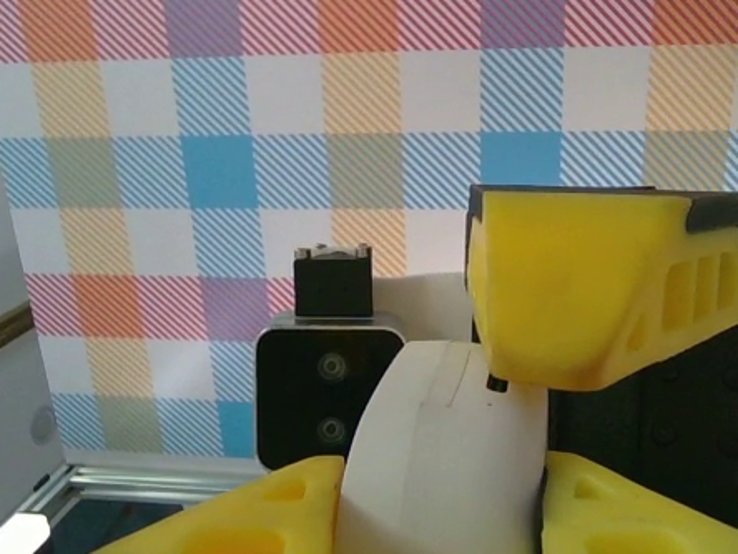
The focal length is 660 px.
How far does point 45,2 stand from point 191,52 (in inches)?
7.06

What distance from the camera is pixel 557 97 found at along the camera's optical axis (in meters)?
0.673

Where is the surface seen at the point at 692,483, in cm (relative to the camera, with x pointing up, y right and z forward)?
(-5.0, 7.8, 15.3)

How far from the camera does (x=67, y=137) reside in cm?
80.9

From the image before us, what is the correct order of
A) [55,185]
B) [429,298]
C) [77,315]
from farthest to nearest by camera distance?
[77,315], [55,185], [429,298]

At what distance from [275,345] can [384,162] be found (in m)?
0.578

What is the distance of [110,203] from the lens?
2.717 feet

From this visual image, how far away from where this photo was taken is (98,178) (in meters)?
0.819

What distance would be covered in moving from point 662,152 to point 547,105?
0.133 metres

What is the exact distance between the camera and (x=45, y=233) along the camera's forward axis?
2.831 feet

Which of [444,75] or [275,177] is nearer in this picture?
[444,75]

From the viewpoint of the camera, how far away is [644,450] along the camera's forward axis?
15.6cm

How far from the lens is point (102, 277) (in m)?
0.868

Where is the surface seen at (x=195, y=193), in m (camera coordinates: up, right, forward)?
(0.101, -0.207, 0.799)

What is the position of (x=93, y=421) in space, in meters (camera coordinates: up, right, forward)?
(-0.201, -0.383, 0.957)

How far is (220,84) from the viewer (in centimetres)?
74.6

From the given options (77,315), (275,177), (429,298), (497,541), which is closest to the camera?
(497,541)

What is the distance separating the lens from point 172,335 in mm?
878

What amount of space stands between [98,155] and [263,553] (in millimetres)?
818

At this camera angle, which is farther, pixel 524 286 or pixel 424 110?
pixel 424 110

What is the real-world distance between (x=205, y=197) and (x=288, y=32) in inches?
8.66

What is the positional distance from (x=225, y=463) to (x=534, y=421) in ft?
2.984
